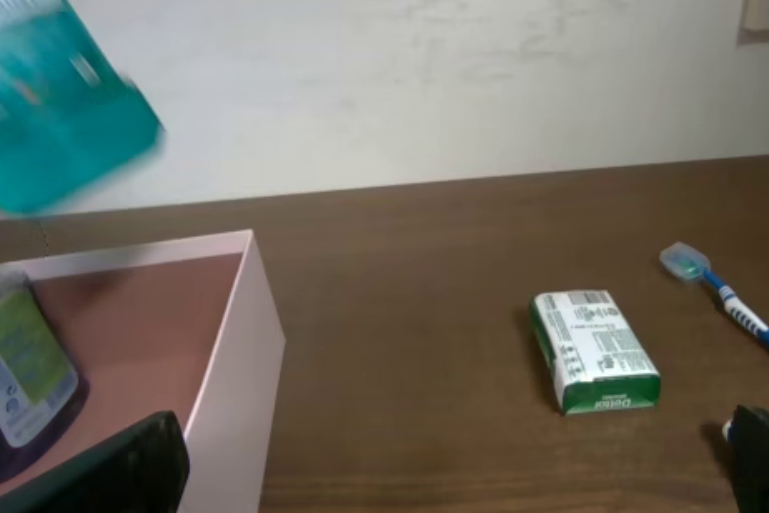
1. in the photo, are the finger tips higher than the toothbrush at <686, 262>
No.
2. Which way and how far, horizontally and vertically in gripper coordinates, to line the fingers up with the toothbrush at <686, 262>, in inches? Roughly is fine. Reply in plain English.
It's 7 inches right and 5 inches down in the gripper's frame.
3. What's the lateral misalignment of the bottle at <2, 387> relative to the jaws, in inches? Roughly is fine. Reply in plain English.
From here, 9 inches left.
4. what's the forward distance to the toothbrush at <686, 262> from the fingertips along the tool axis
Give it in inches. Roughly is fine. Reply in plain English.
12 inches more.
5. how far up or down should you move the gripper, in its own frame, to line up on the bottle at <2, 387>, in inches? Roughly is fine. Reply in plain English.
The gripper's vertical error to the bottle at <2, 387>, expressed in its own frame, is 5 inches down.
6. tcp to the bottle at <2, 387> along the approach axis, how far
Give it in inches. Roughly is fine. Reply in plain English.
Looks like 6 inches.
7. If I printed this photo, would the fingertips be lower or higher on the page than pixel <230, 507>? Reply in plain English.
In the photo, the fingertips appear higher than pixel <230, 507>.
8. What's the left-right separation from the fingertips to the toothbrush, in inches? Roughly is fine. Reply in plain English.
I'd say 7 inches right.
